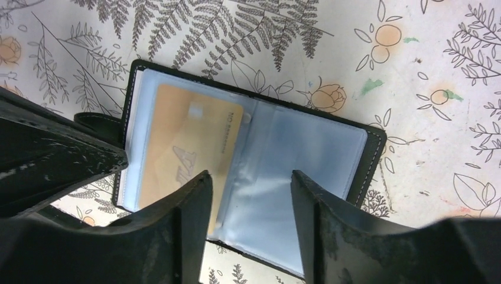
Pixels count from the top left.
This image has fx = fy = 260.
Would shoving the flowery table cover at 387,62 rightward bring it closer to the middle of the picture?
No

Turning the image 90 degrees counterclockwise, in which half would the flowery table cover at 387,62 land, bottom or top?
Top

